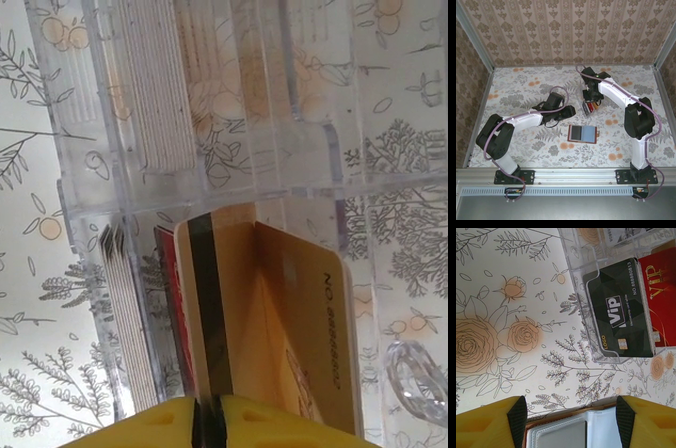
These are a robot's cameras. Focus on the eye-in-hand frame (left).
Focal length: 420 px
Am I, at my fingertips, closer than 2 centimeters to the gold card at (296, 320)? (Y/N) N
